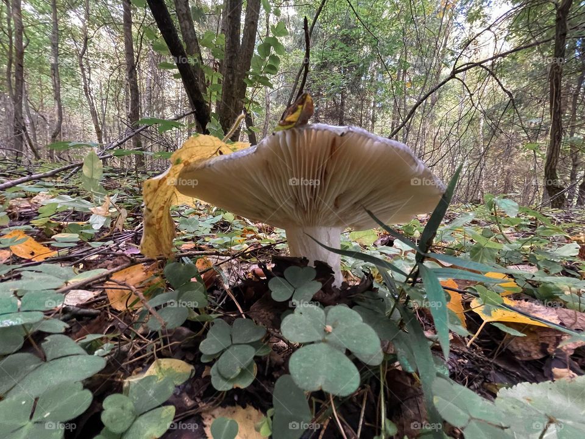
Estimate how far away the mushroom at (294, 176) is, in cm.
12.0
